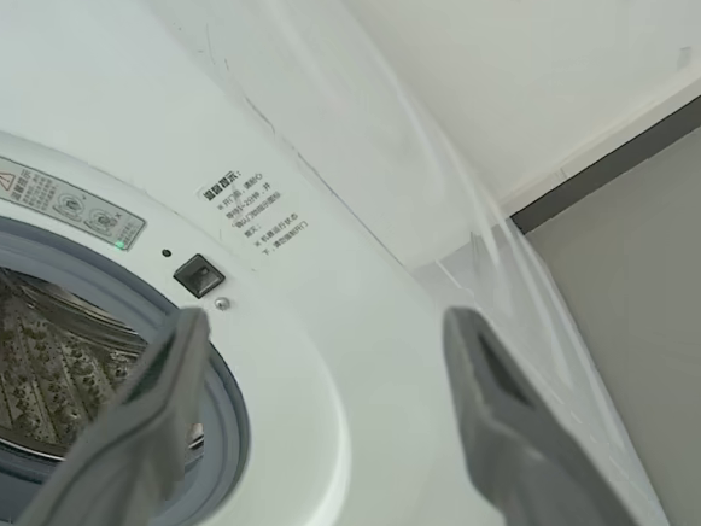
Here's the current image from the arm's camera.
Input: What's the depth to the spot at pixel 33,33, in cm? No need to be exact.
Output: 25
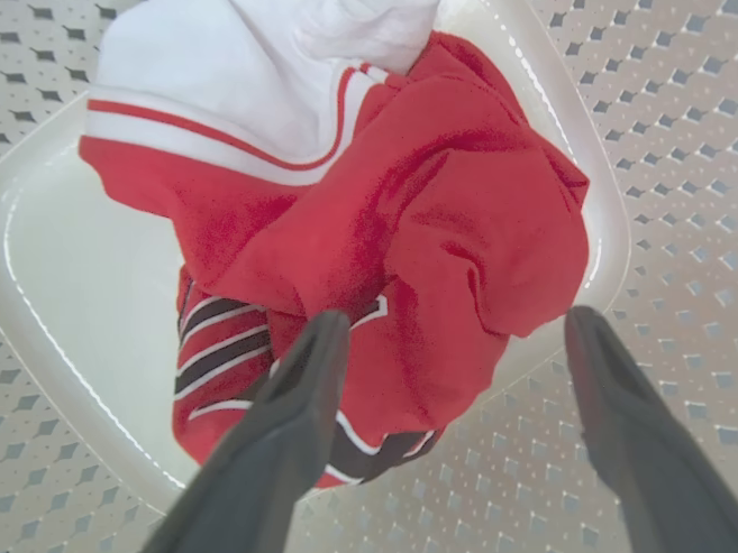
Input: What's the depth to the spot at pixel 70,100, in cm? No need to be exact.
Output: 23
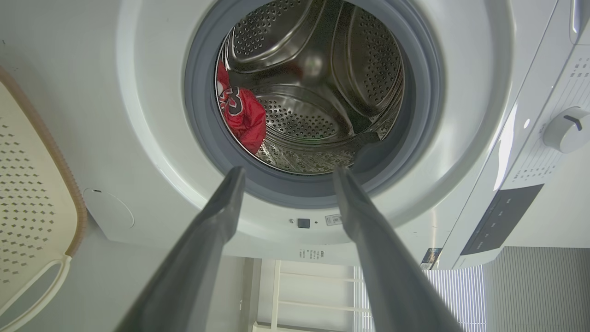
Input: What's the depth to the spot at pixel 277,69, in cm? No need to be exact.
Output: 67
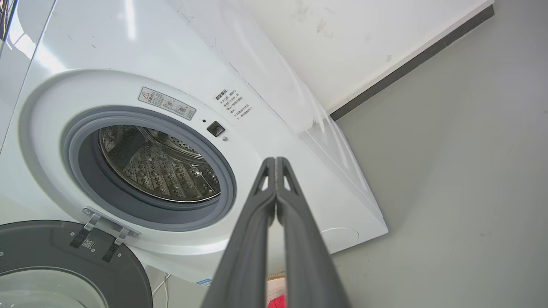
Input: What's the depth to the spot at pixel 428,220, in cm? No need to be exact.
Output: 48
